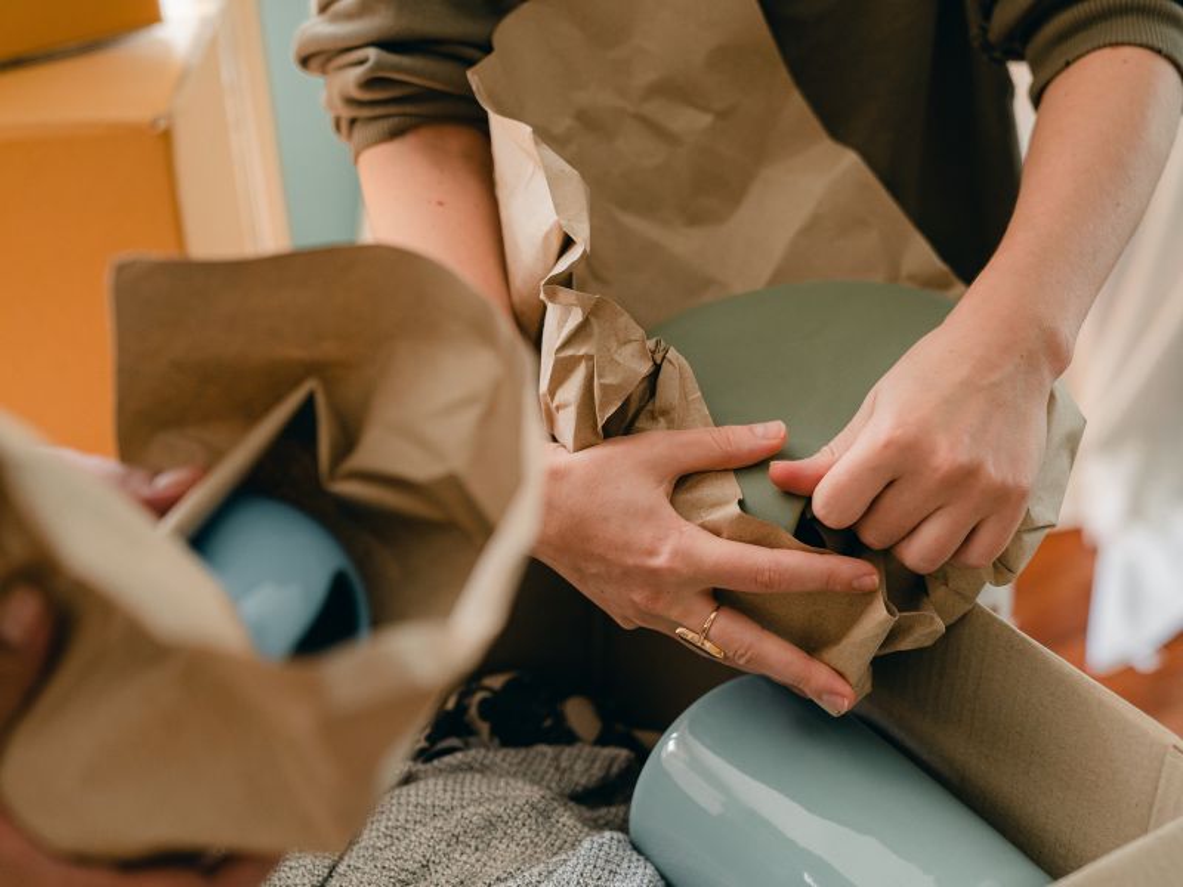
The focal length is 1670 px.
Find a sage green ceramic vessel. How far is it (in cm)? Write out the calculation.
Location: (799, 361)
Edges: (713, 411), (932, 293)
Apparent size = sqrt((932 - 713)^2 + (411 - 293)^2) = 249 px
Physical size: about 13.5 cm
Depth = focal length * physical size / apparent size = 1670 * 13.5 / 249 = 90.5 cm
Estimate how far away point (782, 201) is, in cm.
97.1
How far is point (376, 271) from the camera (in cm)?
61.0
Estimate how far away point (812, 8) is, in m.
0.982
